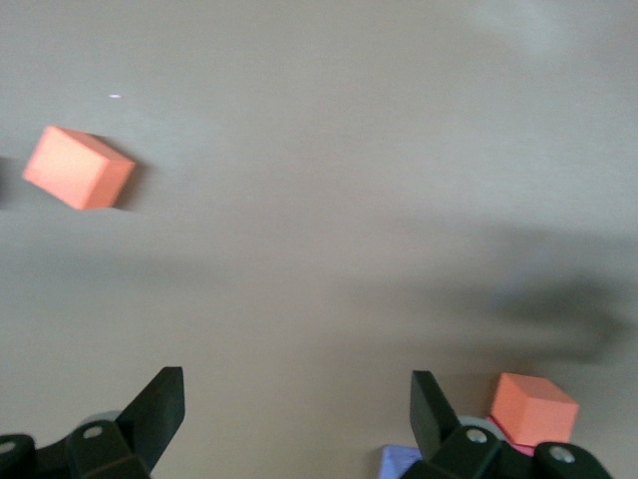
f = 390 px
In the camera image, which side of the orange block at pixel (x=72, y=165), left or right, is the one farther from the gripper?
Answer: left
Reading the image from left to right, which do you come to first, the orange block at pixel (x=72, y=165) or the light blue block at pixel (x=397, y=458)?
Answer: the orange block
